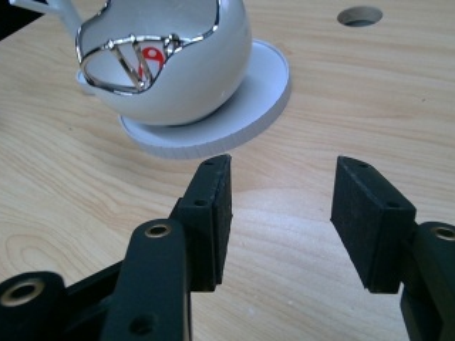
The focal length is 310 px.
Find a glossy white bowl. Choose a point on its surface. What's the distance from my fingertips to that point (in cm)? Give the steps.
Where the fingertips would meet: pixel (282, 188), depth ~ 11.2 cm
Glossy white bowl: pixel (196, 81), depth ~ 20.9 cm
Ahead = object depth - fingertip depth = 20.9 - 11.2 = 9.7 cm
Right of the fingertips ~ -5.0 cm
Down from the fingertips ~ -6.6 cm
Distance = sqrt(ahead**2 + right**2 + down**2) = sqrt(9.7**2 + (-5.0)**2 + (-6.6)**2) = 12.8 cm
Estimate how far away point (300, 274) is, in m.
0.183
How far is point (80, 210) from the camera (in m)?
0.245
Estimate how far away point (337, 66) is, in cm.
30.2
